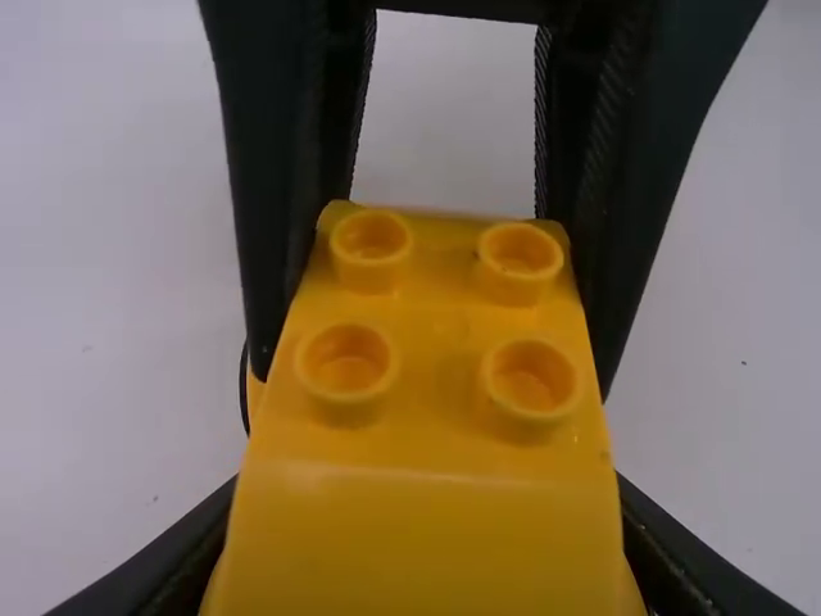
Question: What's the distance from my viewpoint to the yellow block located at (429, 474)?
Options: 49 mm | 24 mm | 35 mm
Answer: 49 mm

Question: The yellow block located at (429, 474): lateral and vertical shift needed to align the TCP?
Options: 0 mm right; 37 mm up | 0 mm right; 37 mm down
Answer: 0 mm right; 37 mm up

